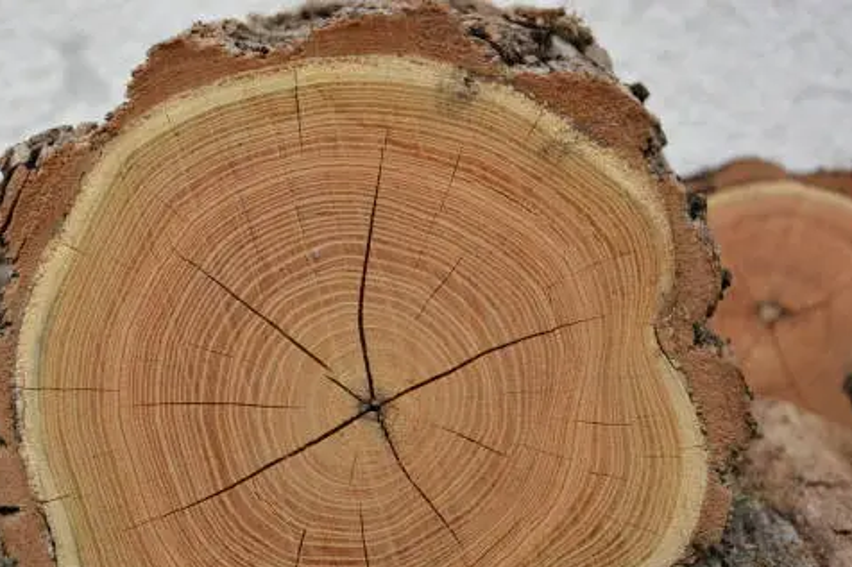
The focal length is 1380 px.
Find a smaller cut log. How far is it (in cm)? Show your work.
Location: (802, 278)
Opposite edges: (770, 163), (834, 421)
Size in the image = sqrt((834 - 770)^2 + (421 - 163)^2) = 266 px
Physical size ≈ 13.0 cm
Distance = focal length * physical size / size in the image = 1380 * 13.0 / 266 = 67.4 cm
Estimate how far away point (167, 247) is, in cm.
49.7
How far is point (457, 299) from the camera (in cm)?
49.5
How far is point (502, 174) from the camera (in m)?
0.49
